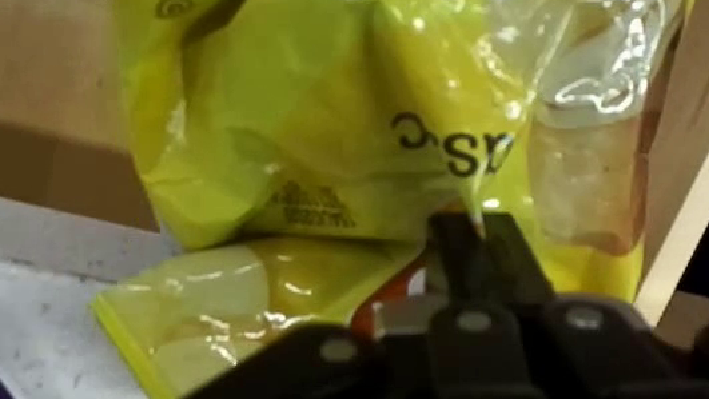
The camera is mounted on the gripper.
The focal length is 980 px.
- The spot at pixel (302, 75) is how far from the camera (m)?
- Approx. 0.162 m
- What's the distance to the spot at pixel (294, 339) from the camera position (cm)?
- Approx. 12.2 cm
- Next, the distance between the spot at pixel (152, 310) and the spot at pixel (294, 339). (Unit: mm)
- Approx. 60 mm
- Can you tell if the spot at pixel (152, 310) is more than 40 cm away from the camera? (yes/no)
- No
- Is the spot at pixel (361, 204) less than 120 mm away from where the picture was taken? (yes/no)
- No
